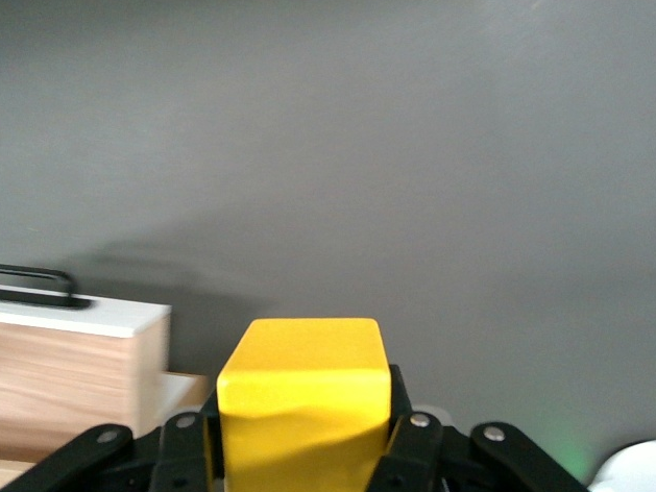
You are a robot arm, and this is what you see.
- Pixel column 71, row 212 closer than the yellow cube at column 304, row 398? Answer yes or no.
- no
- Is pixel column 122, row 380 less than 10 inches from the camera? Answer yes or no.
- no
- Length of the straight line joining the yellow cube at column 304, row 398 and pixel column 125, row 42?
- roughly 21.5 inches
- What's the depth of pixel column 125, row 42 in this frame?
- roughly 19.7 inches
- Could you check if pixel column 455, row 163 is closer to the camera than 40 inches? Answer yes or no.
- yes
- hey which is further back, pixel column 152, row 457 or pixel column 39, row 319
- pixel column 39, row 319
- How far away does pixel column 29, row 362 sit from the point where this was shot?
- roughly 16.5 inches
